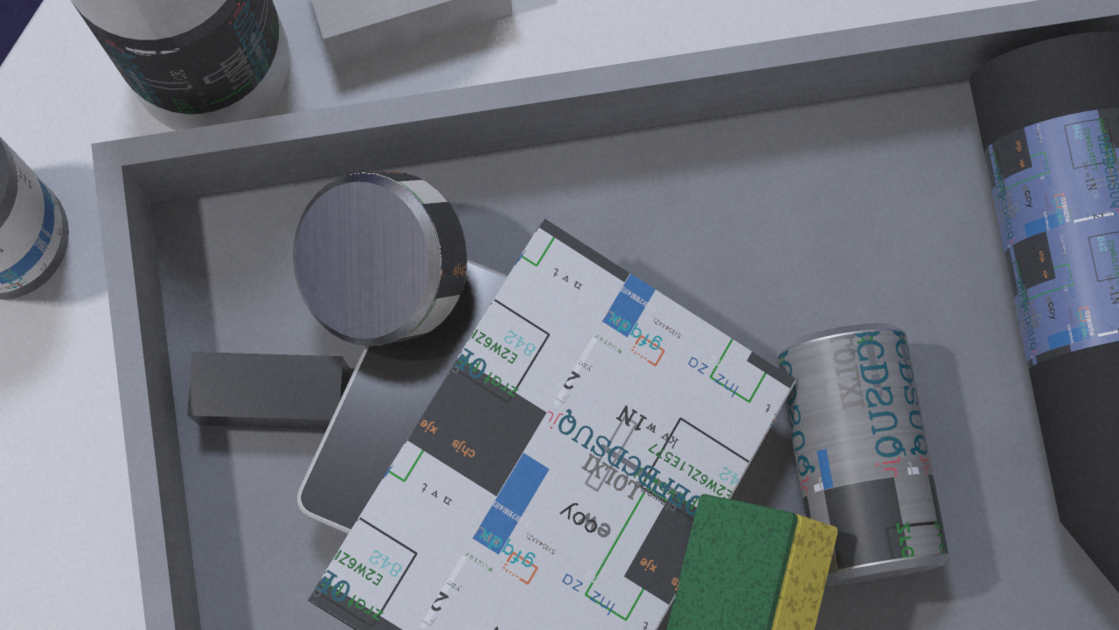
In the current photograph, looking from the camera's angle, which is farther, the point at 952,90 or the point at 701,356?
the point at 952,90

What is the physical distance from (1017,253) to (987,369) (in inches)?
2.96

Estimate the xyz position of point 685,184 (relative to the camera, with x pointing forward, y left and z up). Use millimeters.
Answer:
(1096, -68, 70)

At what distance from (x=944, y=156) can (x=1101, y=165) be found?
4.37 inches

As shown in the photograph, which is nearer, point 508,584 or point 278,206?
point 508,584

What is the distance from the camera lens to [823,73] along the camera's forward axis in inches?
41.63

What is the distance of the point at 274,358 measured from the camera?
104.6cm

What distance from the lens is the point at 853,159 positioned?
1098 mm

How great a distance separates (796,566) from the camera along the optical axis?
95.8 cm

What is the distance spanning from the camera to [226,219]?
1.09m

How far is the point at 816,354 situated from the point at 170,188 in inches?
13.70

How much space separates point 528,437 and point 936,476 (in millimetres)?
227

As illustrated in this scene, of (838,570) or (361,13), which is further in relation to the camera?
(361,13)

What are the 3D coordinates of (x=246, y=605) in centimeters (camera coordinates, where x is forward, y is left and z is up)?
(105.3, 16.1, -14.9)

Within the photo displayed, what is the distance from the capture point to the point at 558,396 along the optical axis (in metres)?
0.99

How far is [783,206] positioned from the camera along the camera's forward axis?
1.09m

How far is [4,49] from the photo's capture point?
5.140 feet

